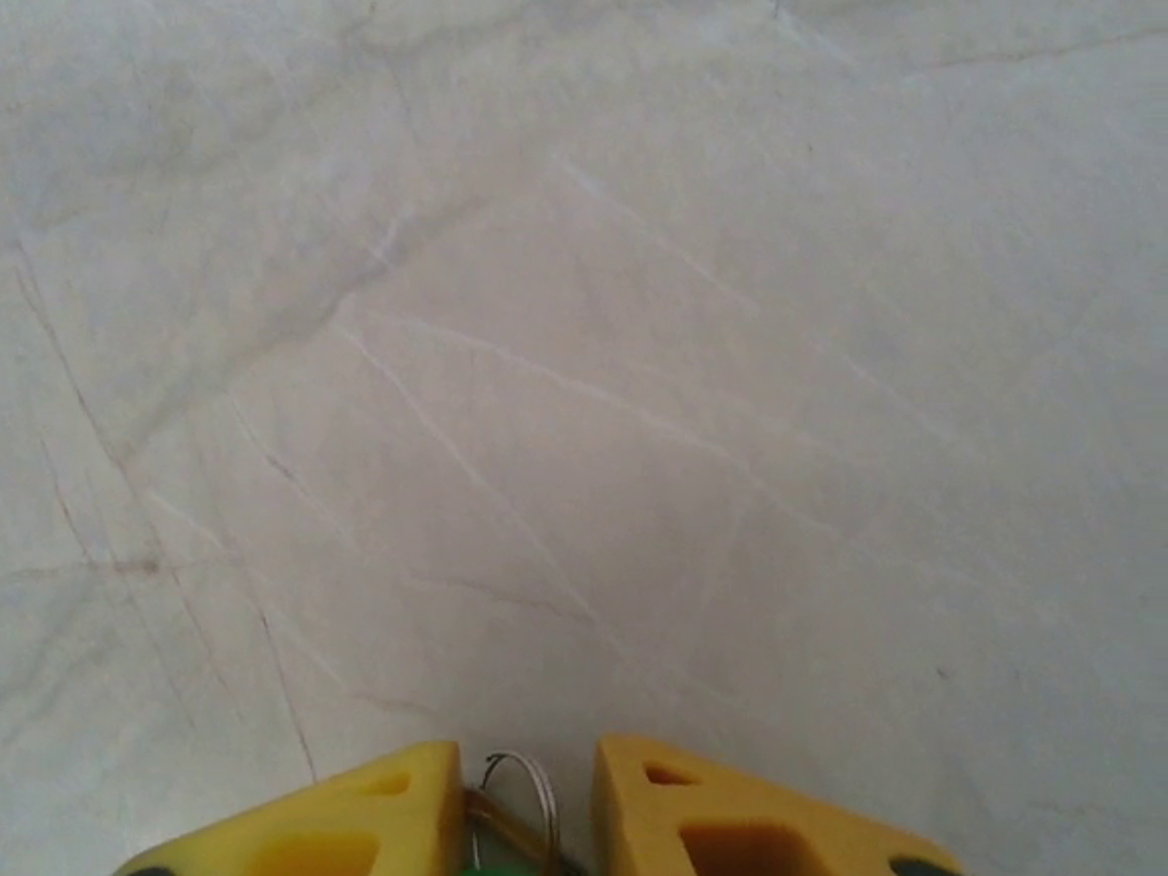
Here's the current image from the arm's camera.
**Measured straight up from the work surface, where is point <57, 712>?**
0.0 inches.

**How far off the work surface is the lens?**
3.9 inches.

